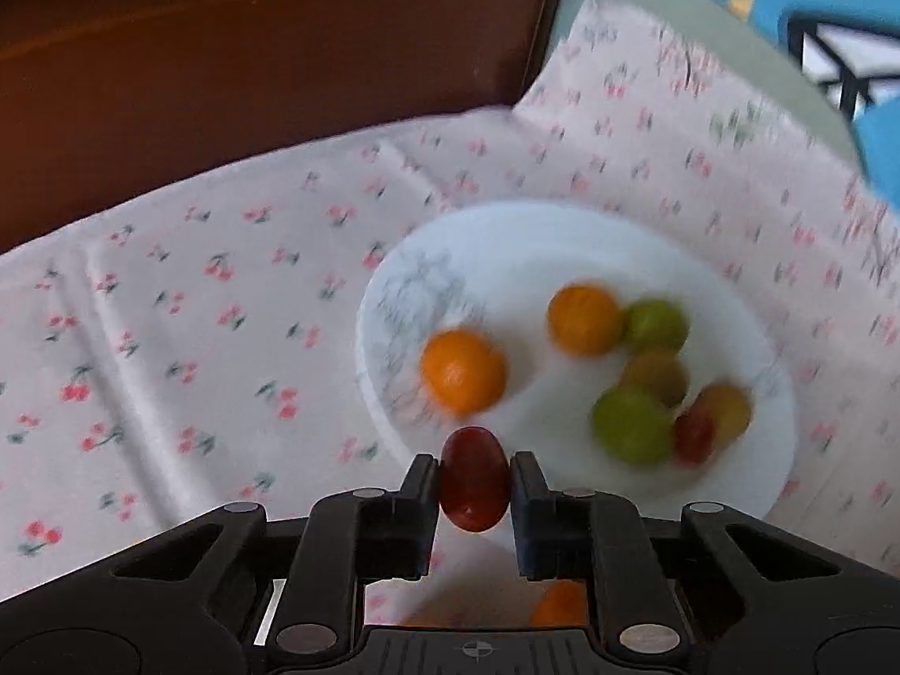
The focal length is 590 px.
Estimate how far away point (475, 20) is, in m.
0.349
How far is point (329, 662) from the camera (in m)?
0.058
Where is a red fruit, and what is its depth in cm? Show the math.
Location: (474, 478)
Endpoints: (473, 532), (477, 427)
Span in pixels = sqrt((477 - 473)^2 + (532 - 427)^2) = 105 px
True span ≈ 2.6 cm
Depth = focal length * true span / span in pixels = 590 * 2.6 / 105 = 14.6 cm
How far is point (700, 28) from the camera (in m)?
0.321
